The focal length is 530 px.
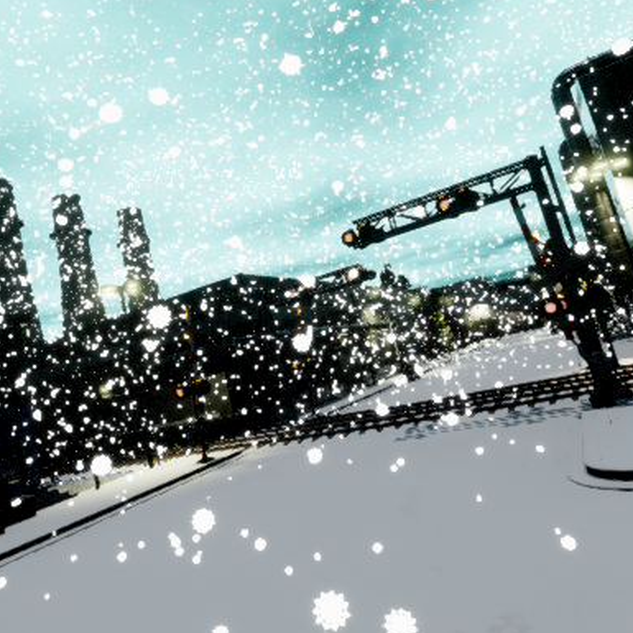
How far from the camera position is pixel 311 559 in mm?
10720

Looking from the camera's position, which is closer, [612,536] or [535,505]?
[612,536]

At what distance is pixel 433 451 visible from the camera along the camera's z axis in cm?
1853

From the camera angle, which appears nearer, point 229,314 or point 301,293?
point 301,293

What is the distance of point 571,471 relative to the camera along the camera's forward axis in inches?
510

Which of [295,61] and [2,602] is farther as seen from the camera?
[2,602]

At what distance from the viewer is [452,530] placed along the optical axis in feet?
35.7

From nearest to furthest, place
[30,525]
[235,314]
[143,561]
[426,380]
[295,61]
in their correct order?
[295,61]
[143,561]
[30,525]
[235,314]
[426,380]

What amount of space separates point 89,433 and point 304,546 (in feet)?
110

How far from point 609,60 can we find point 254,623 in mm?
32256

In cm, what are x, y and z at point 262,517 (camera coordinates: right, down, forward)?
(-156, 535, 1457)

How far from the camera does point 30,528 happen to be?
18.1 m

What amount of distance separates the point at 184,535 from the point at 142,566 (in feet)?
6.57

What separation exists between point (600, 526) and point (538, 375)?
85.9ft

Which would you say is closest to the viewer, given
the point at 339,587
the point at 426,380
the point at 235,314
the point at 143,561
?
the point at 339,587

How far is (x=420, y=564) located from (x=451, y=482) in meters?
5.01

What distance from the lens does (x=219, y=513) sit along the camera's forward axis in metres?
15.9

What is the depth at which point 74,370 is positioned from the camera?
45961 millimetres

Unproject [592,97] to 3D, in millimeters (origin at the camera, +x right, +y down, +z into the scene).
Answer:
(14300, -11589, 28643)

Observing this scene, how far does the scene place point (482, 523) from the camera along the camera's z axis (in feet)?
35.8

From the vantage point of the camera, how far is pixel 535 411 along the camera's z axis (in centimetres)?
2144

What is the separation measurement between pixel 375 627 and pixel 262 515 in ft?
24.6

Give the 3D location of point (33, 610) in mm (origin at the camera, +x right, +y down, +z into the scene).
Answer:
(-5914, 6076, 10817)
